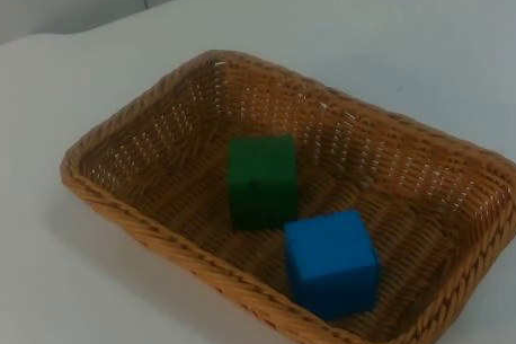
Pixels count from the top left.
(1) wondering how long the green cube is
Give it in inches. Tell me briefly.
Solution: Looks like 2.7 inches.
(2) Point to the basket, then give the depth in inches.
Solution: (143, 231), 17.9 inches
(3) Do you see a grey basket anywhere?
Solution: No.
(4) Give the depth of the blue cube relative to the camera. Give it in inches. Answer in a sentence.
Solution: That's 16.9 inches.
